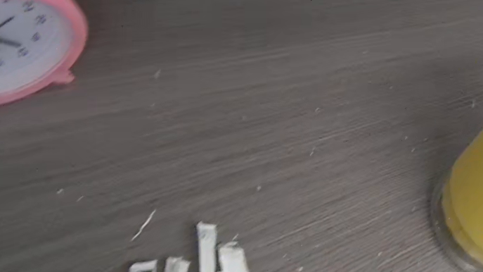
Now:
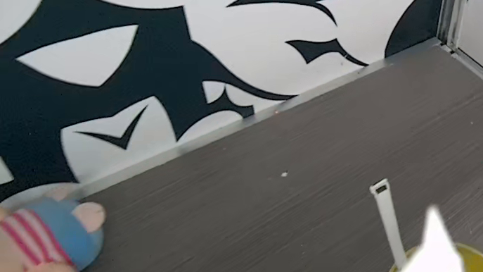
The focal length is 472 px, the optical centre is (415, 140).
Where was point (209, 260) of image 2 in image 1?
[262, 19]
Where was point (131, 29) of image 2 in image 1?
out of view
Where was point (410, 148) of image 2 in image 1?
[479, 0]
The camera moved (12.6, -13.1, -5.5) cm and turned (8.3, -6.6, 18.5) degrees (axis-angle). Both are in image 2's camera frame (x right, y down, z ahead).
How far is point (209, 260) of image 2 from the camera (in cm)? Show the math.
Match in image 1: (262, 19)
Lens distortion: small, but non-square pixels can throw off triangulation
Depth by eye ≈ 55.5 cm
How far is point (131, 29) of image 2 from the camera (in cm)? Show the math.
Match in image 1: out of view, so can't triangulate
Depth by eye ≈ 55.3 cm
